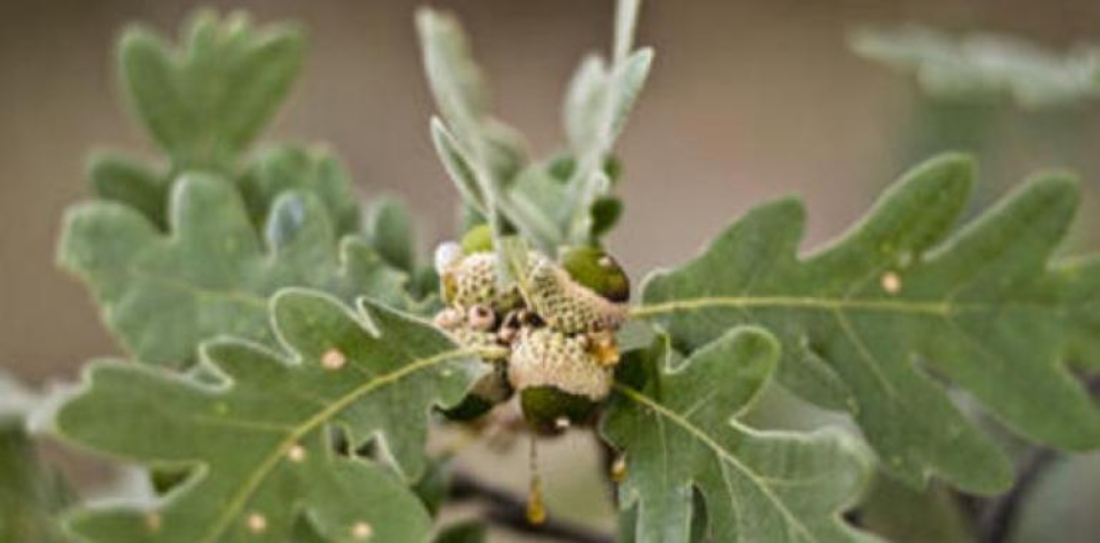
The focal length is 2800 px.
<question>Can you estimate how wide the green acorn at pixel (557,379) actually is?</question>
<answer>12 mm</answer>
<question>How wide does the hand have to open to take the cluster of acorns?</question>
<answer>30 mm</answer>
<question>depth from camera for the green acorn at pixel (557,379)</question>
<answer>380 mm</answer>
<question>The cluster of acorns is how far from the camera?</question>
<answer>384 mm</answer>
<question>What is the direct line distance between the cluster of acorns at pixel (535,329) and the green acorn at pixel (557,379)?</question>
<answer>8 mm</answer>
